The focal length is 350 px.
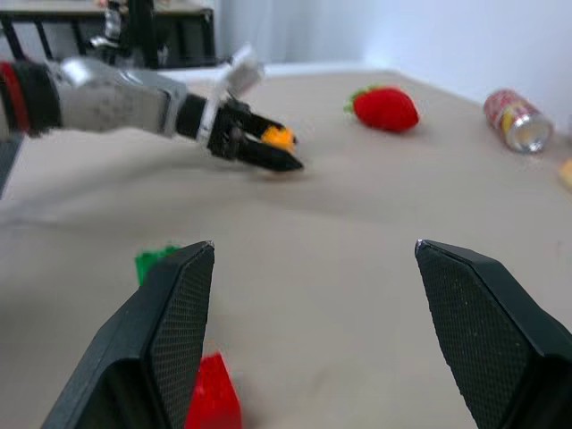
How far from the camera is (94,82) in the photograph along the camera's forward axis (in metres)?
0.320

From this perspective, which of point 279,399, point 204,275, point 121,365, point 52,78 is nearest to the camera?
point 121,365

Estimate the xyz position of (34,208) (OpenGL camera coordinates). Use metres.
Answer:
(-0.231, 0.005, -0.330)

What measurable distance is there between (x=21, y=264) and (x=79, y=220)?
2.41 inches

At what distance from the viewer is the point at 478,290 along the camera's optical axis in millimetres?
72

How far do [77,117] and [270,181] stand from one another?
0.194 metres

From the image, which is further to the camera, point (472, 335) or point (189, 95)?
point (189, 95)

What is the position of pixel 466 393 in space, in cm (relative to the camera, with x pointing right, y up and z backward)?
(4.0, -3.9, -7.7)

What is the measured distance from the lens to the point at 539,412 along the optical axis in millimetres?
61

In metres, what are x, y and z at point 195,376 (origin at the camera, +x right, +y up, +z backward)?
(-0.020, -0.038, -0.082)

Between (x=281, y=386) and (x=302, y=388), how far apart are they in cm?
1.1

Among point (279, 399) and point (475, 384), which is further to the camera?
point (279, 399)

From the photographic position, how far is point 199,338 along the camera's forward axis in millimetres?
88

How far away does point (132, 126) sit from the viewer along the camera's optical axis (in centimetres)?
36.8

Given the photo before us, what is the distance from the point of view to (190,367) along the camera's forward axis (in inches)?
3.10

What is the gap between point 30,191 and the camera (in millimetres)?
354

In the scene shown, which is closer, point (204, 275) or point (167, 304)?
point (167, 304)

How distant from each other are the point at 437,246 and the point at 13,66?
0.358 meters

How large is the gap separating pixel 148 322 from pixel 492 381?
2.58 inches

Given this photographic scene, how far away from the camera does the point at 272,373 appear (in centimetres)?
20.1

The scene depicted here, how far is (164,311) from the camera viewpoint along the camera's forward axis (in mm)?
66

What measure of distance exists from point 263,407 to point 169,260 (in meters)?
0.137

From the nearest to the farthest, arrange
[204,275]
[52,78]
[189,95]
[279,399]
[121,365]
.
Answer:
[121,365], [204,275], [279,399], [52,78], [189,95]
